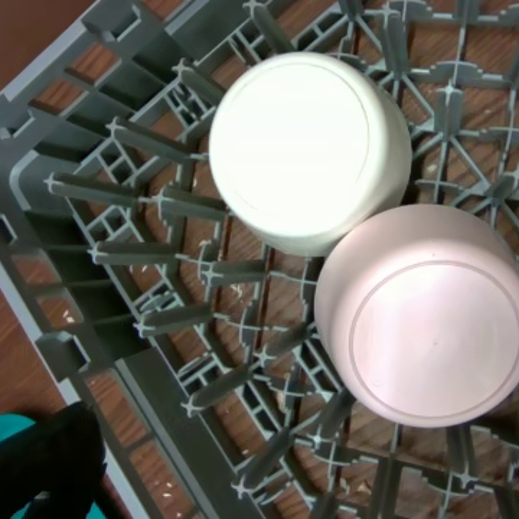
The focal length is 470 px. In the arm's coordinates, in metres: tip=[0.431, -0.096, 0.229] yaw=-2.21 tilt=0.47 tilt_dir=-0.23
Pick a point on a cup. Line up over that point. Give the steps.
Cup: at (424, 315)
Spot straight below the gripper: (379, 332)
Gap right in the picture ≈ 0.021 m
Gap up in the picture ≈ 0.008 m
Picture right, in the arm's axes = (cos(yaw), sin(yaw)) = (cos(-2.21), sin(-2.21)) = (-0.597, -0.803)
Picture up, in the arm's axes = (-sin(yaw), cos(yaw)) = (0.803, -0.597)
Move = gap right × picture right + gap up × picture up = 0.021 × (-0.597, -0.803) + 0.008 × (0.803, -0.597) = (-0.006, -0.022) m
Goal = tip + move = (0.431, -0.096) + (-0.006, -0.022) = (0.425, -0.118) m
Length of the move = √((-0.006)² + (-0.022)²) = 0.023 m
Already lined up (within 0.02 m)? 0.023 ≥ 0.02, so no
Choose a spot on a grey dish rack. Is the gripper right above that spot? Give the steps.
Grey dish rack: at (82, 192)
Spot straight below the gripper: (379, 332)
Gap right in the picture ≈ -0.191 m
Gap up in the picture ≈ 0.076 m
Picture right, in the arm's axes = (cos(yaw), sin(yaw)) = (cos(-2.21), sin(-2.21)) = (-0.597, -0.803)
Picture up, in the arm's axes = (-sin(yaw), cos(yaw)) = (0.803, -0.597)
Move = gap right × picture right + gap up × picture up = -0.191 × (-0.597, -0.803) + 0.076 × (0.803, -0.597) = (0.175, 0.108) m
Goal = tip + move = (0.431, -0.096) + (0.175, 0.108) = (0.606, 0.012) m
Length of the move = √(0.175² + 0.108²) = 0.206 m
Lined up (within 0.02 m)? 0.206 ≥ 0.02, so no
